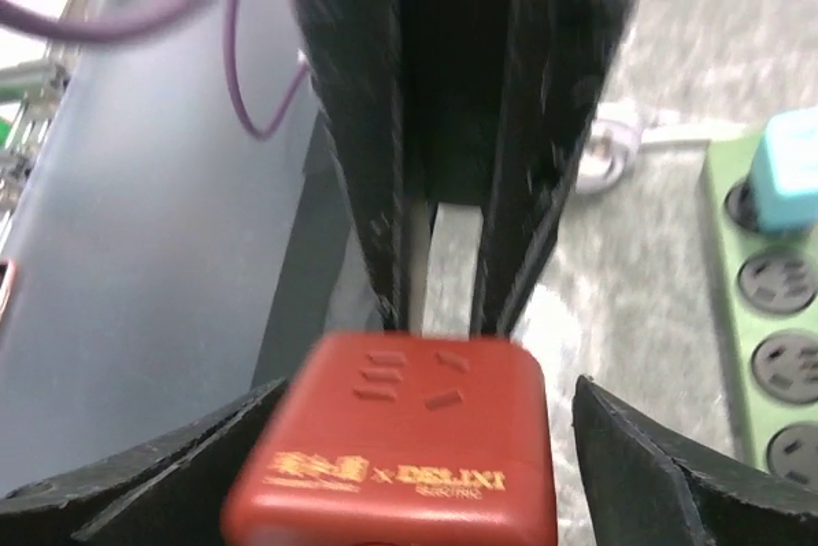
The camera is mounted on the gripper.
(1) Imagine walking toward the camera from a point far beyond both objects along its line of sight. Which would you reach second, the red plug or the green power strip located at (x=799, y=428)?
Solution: the red plug
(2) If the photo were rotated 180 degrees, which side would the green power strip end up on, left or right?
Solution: left
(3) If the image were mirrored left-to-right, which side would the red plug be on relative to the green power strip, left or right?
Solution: right
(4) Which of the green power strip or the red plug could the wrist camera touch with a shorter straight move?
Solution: the red plug
